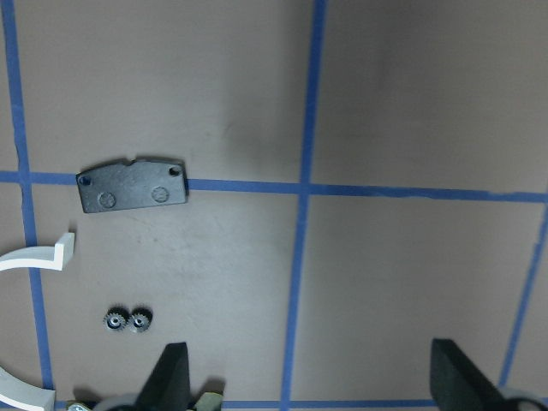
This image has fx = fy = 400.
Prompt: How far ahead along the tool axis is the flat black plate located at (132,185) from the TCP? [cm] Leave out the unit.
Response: 22.4

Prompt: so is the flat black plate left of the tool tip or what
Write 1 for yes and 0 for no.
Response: 1

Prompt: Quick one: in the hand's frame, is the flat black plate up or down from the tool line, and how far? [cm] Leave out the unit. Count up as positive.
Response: +5.5

